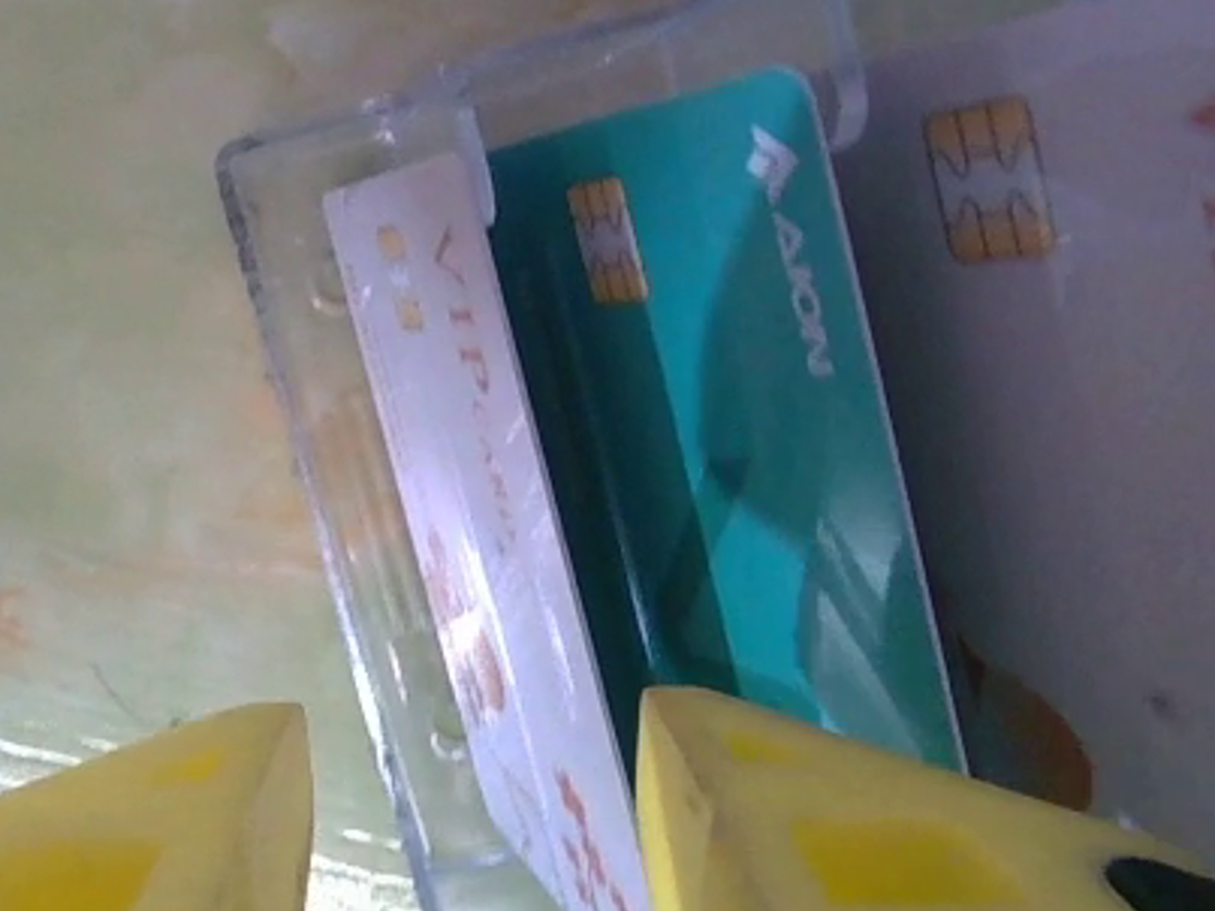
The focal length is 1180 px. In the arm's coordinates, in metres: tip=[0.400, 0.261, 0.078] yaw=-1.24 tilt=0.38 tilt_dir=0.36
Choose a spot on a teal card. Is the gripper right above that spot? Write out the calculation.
Teal card: at (667, 239)
Spot straight below the gripper: (474, 635)
Offset right in the image ≈ 0.018 m
Offset up in the image ≈ 0.039 m
Image right, in the arm's axes = (cos(yaw), sin(yaw)) = (cos(-1.24), sin(-1.24)) = (0.325, -0.946)
Image up, in the arm's axes = (-sin(yaw), cos(yaw)) = (0.946, 0.325)
Move = offset right * image right + offset up * image up = 0.018 * (0.325, -0.946) + 0.039 * (0.946, 0.325) = (0.043, -0.004) m
Target = tip + move = (0.400, 0.261) + (0.043, -0.004) = (0.443, 0.257) m
Distance to move = sqrt(0.043^2 + (-0.004)^2) = 0.043 m
Lined up (within 0.02 m)? 0.043 >= 0.02, so no
